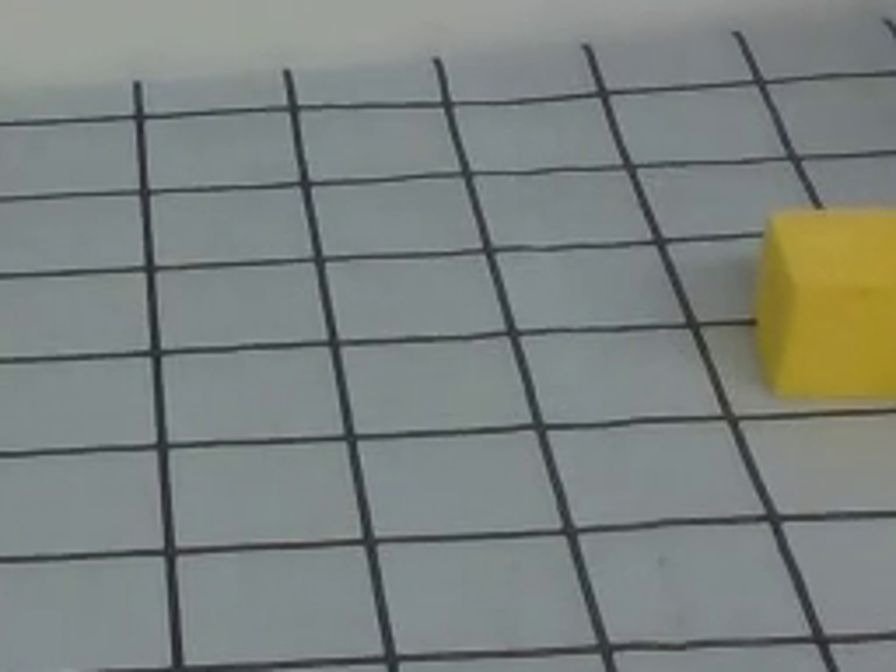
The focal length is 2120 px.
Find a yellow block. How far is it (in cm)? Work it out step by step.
Position in the image: (845, 285)
Edges: (847, 211), (847, 397)
Size in the image = 397 - 211 = 186 px
True size ≈ 5.0 cm
Depth = focal length × true size / size in the image = 2120 × 5.0 / 186 = 57.0 cm
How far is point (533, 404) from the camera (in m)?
0.588
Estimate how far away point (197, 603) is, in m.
0.532
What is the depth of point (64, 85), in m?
0.739
